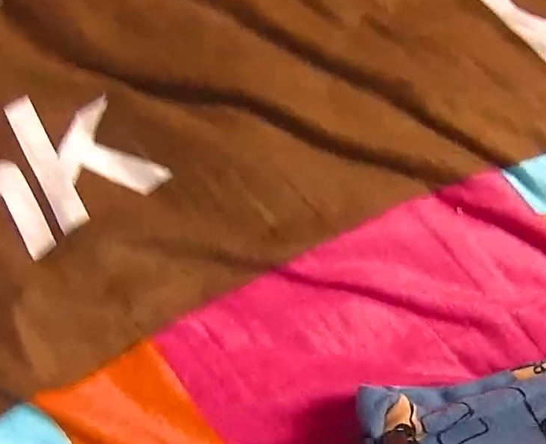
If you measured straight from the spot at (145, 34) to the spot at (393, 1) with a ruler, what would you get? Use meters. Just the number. 0.113
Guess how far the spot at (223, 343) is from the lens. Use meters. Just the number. 0.194
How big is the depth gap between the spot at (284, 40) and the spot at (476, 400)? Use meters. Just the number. 0.066
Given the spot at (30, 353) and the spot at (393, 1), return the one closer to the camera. spot at (30, 353)
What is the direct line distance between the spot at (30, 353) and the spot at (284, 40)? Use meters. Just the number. 0.164
